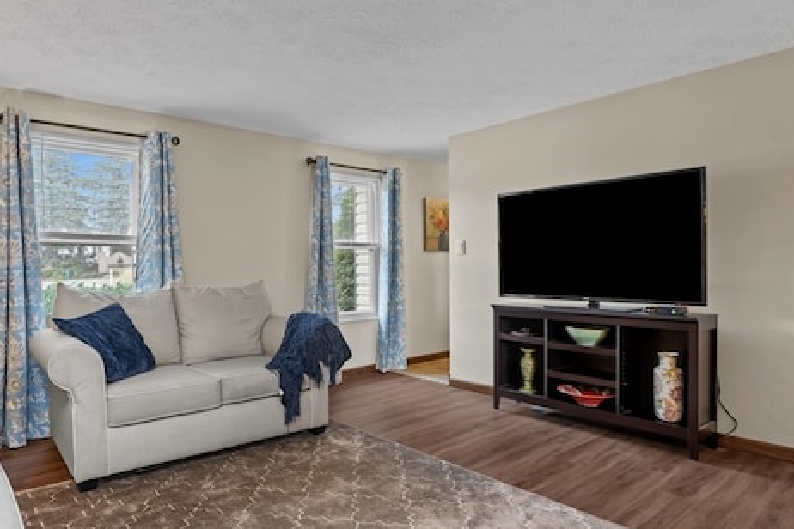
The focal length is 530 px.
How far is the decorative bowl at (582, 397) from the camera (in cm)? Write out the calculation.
Endpoints: (557, 390), (614, 398)
Actual size ≈ 37.9 cm
Apparent size = √((614 − 557)² + (398 − 390)²) = 58 px
Depth = focal length × actual size / apparent size = 530 × 37.9 / 58 = 346.3 cm
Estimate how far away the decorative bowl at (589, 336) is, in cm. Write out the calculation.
Endpoints: (565, 330), (607, 331)
Actual size ≈ 27.8 cm
Apparent size = √((607 − 565)² + (331 − 330)²) = 42 px
Depth = focal length × actual size / apparent size = 530 × 27.8 / 42 = 350.8 cm
